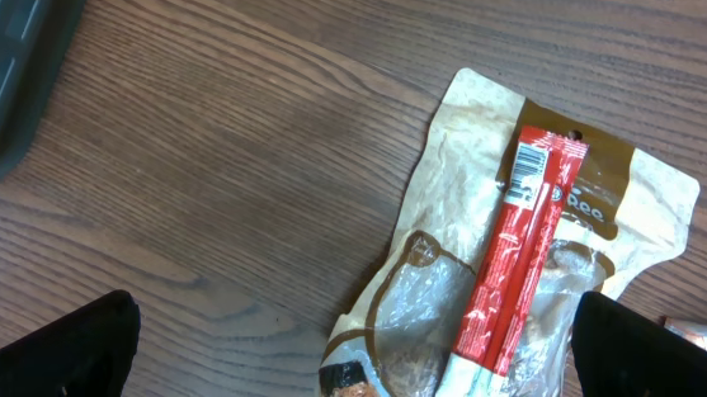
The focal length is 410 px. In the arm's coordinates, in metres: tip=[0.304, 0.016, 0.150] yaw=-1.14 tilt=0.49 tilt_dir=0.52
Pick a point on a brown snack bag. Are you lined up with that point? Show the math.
Brown snack bag: pixel (621, 232)
Spot straight below the gripper: (360, 233)
Error right in the image ≈ 0.144 m
Error up in the image ≈ 0.007 m
Image right, in the arm's axes = (cos(yaw), sin(yaw)) = (cos(-1.14), sin(-1.14)) = (0.418, -0.909)
Image up, in the arm's axes = (-sin(yaw), cos(yaw)) = (0.909, 0.418)
Move = error right * image right + error up * image up = 0.144 * (0.418, -0.909) + 0.007 * (0.909, 0.418) = (0.067, -0.128) m
Goal = tip + move = (0.304, 0.016) + (0.067, -0.128) = (0.371, -0.112) m
Length of the move = sqrt(0.067^2 + (-0.128)^2) = 0.144 m
Lined up (within 0.02 m)? 0.144 >= 0.02, so no
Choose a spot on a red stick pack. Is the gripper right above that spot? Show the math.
Red stick pack: pixel (550, 155)
Spot straight below the gripper: (360, 233)
Error right in the image ≈ 0.099 m
Error up in the image ≈ 0.047 m
Image right, in the arm's axes = (cos(yaw), sin(yaw)) = (cos(-1.14), sin(-1.14)) = (0.418, -0.909)
Image up, in the arm's axes = (-sin(yaw), cos(yaw)) = (0.909, 0.418)
Move = error right * image right + error up * image up = 0.099 * (0.418, -0.909) + 0.047 * (0.909, 0.418) = (0.084, -0.070) m
Goal = tip + move = (0.304, 0.016) + (0.084, -0.070) = (0.388, -0.054) m
Length of the move = sqrt(0.084^2 + (-0.070)^2) = 0.109 m
Lined up (within 0.02 m)? 0.109 >= 0.02, so no
